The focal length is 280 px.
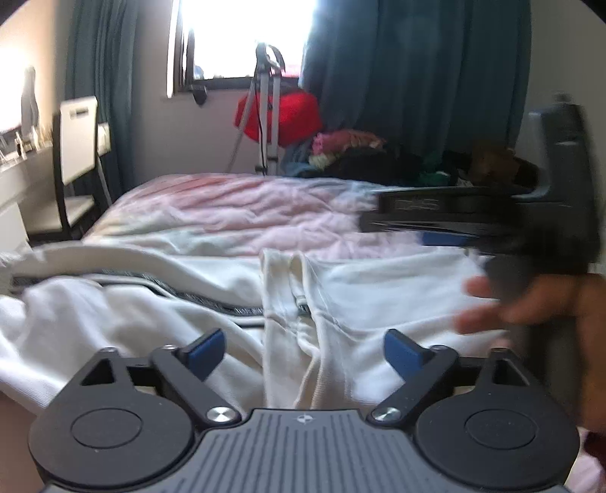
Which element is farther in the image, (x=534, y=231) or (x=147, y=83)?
(x=147, y=83)

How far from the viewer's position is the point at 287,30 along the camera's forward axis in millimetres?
1231

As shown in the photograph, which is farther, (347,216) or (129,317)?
(347,216)

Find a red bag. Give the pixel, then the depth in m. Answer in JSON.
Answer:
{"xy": [287, 113], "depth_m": 1.138}

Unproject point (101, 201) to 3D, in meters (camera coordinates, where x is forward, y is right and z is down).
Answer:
(1.268, -1.150, -0.347)

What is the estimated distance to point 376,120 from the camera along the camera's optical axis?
1417mm

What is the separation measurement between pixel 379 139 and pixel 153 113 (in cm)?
133.9

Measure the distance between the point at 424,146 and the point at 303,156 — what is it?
2.506 ft

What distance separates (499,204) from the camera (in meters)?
0.118

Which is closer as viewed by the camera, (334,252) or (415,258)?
(415,258)

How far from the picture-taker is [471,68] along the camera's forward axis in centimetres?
120.3

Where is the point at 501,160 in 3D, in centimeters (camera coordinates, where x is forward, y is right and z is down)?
(129.5, 118.1, -61.0)

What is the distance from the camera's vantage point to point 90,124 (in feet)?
3.010

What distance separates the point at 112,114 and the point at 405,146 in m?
1.821

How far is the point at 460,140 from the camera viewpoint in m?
1.480

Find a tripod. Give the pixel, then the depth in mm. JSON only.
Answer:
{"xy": [264, 113], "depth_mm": 965}

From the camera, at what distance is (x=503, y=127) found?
1.420m

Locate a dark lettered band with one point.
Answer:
(181, 292)

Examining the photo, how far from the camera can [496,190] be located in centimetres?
11.8

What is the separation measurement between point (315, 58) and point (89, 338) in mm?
1555
